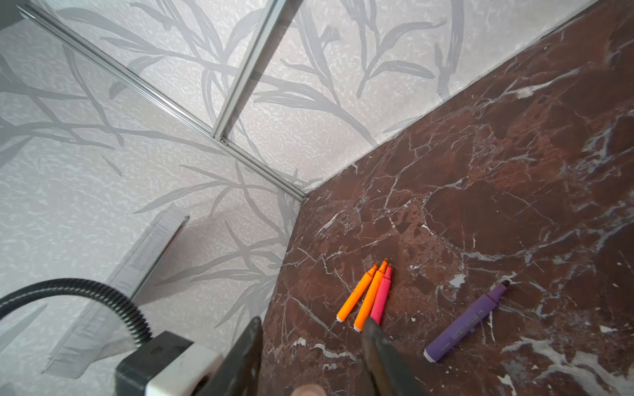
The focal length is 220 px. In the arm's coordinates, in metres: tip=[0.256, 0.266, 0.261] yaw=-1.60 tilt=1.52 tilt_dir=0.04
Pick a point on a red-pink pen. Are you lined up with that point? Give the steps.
Red-pink pen: at (384, 287)
Going straight down, the gripper lands: below the picture
Error right in the picture ≈ -0.092 m
Error up in the picture ≈ 0.185 m
Picture right, in the arm's axes = (cos(yaw), sin(yaw)) = (cos(-1.60), sin(-1.60)) = (-0.029, -1.000)
Picture up, in the arm's axes = (-sin(yaw), cos(yaw)) = (1.000, -0.029)
Move = error right × picture right + error up × picture up = -0.092 × (-0.029, -1.000) + 0.185 × (1.000, -0.029) = (0.188, 0.087) m
New position = tip + move = (0.256, 0.266) + (0.188, 0.087) = (0.444, 0.353) m
Length of the move = √(0.188² + 0.087²) = 0.207 m
Lined up (within 0.02 m)? 0.207 ≥ 0.02, so no
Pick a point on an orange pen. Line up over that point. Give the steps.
Orange pen: at (366, 279)
Going straight down, the gripper lands: below the picture
Error right in the picture ≈ -0.119 m
Error up in the picture ≈ 0.219 m
Picture right, in the arm's axes = (cos(yaw), sin(yaw)) = (cos(-1.60), sin(-1.60)) = (-0.029, -1.000)
Picture up, in the arm's axes = (-sin(yaw), cos(yaw)) = (1.000, -0.029)
Move = error right × picture right + error up × picture up = -0.119 × (-0.029, -1.000) + 0.219 × (1.000, -0.029) = (0.222, 0.113) m
New position = tip + move = (0.256, 0.266) + (0.222, 0.113) = (0.478, 0.379) m
Length of the move = √(0.222² + 0.113²) = 0.249 m
Lined up already (within 0.02 m)? 0.249 ≥ 0.02, so no
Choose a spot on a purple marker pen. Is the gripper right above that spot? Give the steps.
Purple marker pen: at (485, 304)
Going straight down, the gripper lands: below the picture
Error right in the picture ≈ 0.018 m
Error up in the picture ≈ 0.098 m
Picture right, in the arm's axes = (cos(yaw), sin(yaw)) = (cos(-1.60), sin(-1.60)) = (-0.029, -1.000)
Picture up, in the arm's axes = (-sin(yaw), cos(yaw)) = (1.000, -0.029)
Move = error right × picture right + error up × picture up = 0.018 × (-0.029, -1.000) + 0.098 × (1.000, -0.029) = (0.097, -0.021) m
New position = tip + move = (0.256, 0.266) + (0.097, -0.021) = (0.353, 0.245) m
Length of the move = √(0.097² + (-0.021)²) = 0.099 m
Lined up (within 0.02 m)? 0.099 ≥ 0.02, so no
